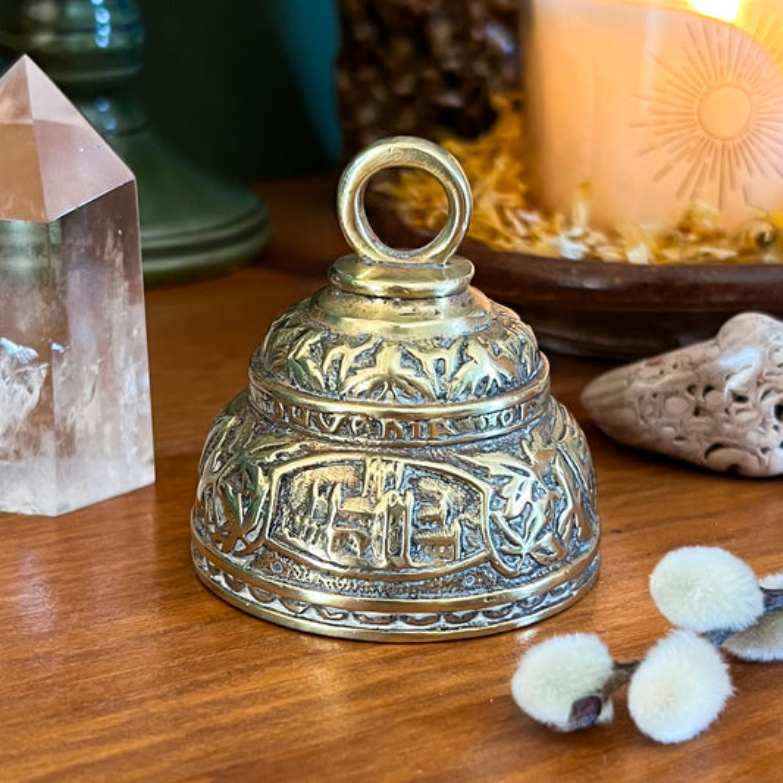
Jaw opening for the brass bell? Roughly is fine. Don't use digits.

Fifty-seven millimetres

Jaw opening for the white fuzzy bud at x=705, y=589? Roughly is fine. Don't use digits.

Twelve millimetres

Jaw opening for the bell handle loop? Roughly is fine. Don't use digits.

Twenty millimetres

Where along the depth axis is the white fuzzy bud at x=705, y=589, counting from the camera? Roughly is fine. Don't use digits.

Three hundred eight millimetres

